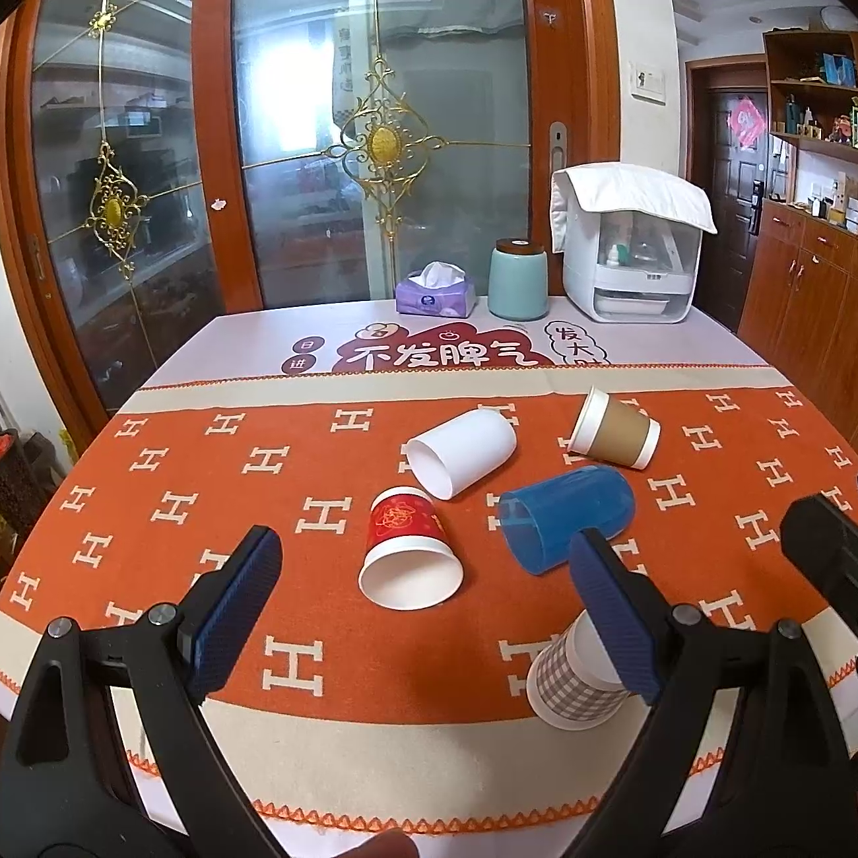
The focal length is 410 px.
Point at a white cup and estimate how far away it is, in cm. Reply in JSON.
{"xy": [450, 457], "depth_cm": 35.4}
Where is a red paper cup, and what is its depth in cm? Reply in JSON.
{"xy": [410, 570], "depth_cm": 28.1}
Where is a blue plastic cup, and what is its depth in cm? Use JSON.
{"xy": [545, 513], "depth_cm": 28.4}
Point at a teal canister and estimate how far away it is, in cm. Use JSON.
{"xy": [516, 269], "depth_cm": 67.0}
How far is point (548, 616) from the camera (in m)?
0.274
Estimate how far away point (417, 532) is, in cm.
27.3
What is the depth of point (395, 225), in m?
0.795
